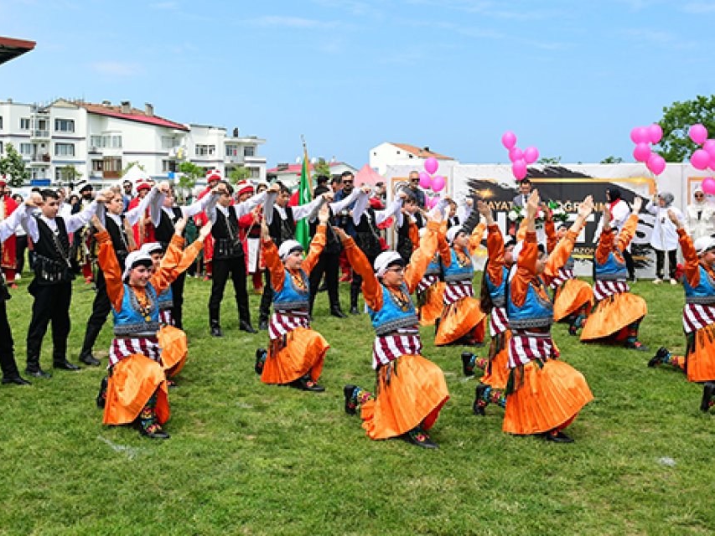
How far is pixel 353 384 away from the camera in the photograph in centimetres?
808

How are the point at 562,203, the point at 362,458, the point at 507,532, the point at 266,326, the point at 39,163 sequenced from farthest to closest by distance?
1. the point at 39,163
2. the point at 562,203
3. the point at 266,326
4. the point at 362,458
5. the point at 507,532

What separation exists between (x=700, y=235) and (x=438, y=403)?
11.7 meters

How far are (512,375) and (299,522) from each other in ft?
8.58

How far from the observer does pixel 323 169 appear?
7811cm

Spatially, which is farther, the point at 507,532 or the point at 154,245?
the point at 154,245

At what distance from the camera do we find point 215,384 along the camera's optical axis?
8.10 m

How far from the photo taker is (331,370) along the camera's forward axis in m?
8.73

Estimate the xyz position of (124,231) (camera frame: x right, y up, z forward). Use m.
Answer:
(-3.05, 0.48, 9.90)

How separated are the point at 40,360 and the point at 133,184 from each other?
1113 cm

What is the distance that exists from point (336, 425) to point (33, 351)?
3835 millimetres

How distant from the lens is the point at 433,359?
9.39m

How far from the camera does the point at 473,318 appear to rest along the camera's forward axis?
10007 millimetres

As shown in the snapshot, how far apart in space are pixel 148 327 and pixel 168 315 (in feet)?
7.02

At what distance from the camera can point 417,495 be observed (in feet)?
17.0

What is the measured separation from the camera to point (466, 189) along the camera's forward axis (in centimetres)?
1798

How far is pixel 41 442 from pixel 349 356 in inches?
163

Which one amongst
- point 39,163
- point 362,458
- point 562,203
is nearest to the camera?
point 362,458

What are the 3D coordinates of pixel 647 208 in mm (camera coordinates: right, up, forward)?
(5913, 1223, 15803)

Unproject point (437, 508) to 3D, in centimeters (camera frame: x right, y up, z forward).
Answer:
(51, -156, 496)

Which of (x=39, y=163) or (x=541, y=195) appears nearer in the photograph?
(x=541, y=195)

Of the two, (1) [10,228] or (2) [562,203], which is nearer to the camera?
(1) [10,228]

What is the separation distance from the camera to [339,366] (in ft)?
29.3
